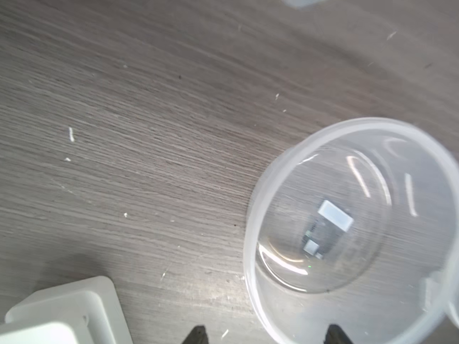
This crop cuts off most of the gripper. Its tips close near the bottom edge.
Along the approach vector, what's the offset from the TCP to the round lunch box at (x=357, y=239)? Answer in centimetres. About 13 cm
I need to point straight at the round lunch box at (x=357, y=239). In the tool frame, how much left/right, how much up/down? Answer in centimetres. Right 10 cm; down 5 cm
